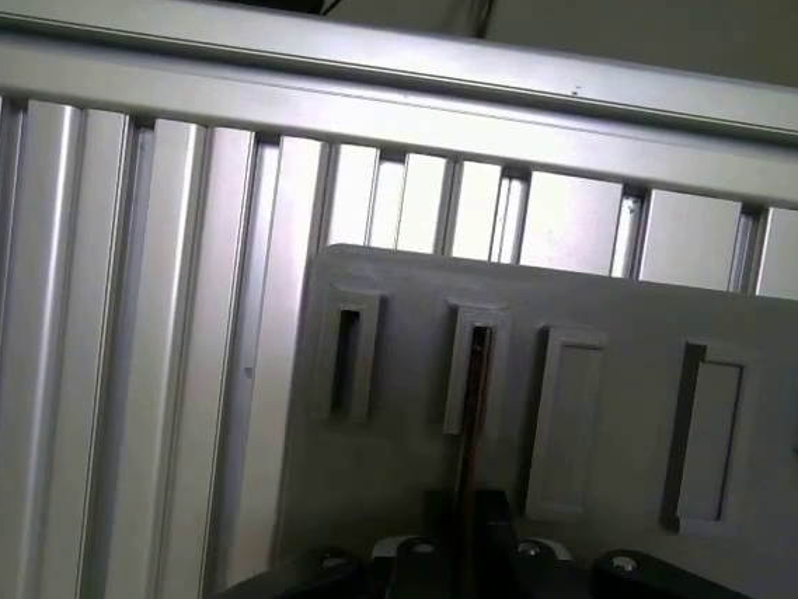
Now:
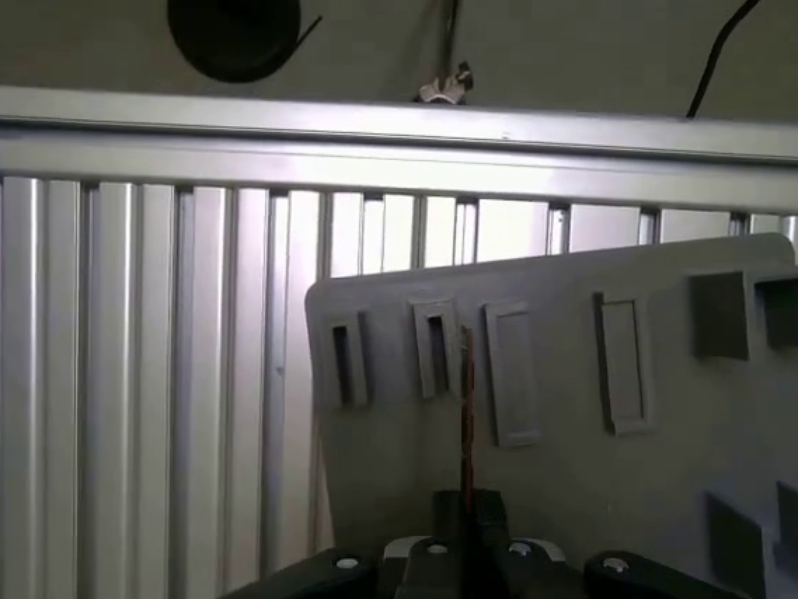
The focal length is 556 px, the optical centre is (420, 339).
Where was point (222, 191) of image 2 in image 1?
[192, 128]
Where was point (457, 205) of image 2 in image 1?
[502, 177]
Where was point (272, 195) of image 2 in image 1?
[259, 140]
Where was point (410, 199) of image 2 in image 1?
[441, 163]
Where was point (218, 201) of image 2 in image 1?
[186, 140]
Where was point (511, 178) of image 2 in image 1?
[577, 148]
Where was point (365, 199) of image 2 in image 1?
[381, 157]
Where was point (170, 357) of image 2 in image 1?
[105, 339]
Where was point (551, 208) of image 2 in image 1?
[624, 192]
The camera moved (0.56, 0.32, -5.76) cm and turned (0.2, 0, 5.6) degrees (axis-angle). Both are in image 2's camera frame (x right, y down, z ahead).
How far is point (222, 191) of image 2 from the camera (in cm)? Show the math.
Same point in image 1: (192, 128)
Lens distortion: small
With the camera's turn undone = (192, 128) rotated by (-0.2, 0, -5.6) degrees = (173, 153)
Shift in x = 173 - 222 = -49 px
Pixels from centre = 173 - 420 = -247 px
Depth = (focal length * move right - pixels from centre * move ahead) / shift = (556 * 0.56 - (-247) * (-5.76)) / (-49) = (311.36 - 1422.72) / (-49) = -1111.36 / (-49) = 22.7 cm
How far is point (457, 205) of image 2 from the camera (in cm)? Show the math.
Same point in image 1: (502, 177)
Lens distortion: small
With the camera's turn undone = (502, 177) rotated by (-0.2, 0, -5.6) degrees = (486, 172)
Shift in y = 172 - 205 = -33 px
Pixels from centre = 172 - 339 = -167 px
Depth = (focal length * move down - pixels from centre * move ahead) / shift = (556 * 0.32 - (-167) * (-5.76)) / (-33) = (177.92 - 961.92) / (-33) = -784 / (-33) = 23.8 cm
